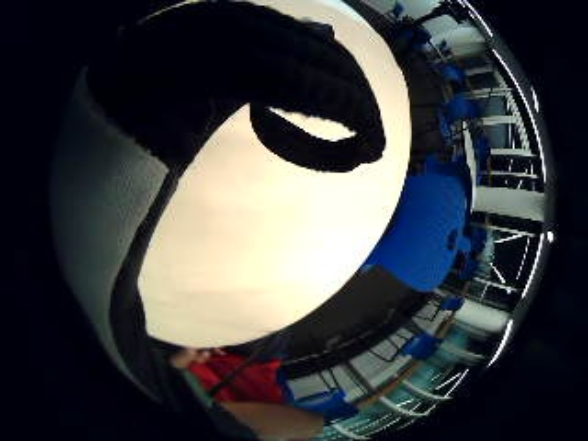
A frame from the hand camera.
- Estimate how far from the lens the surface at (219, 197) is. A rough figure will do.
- approximately 0.14m
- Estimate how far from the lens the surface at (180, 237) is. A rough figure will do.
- approximately 0.13m
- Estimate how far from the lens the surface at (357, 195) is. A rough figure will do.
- approximately 0.20m
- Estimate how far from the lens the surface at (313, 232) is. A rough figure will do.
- approximately 0.18m
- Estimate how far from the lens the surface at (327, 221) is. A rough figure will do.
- approximately 0.19m
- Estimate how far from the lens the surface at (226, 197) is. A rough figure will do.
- approximately 0.14m
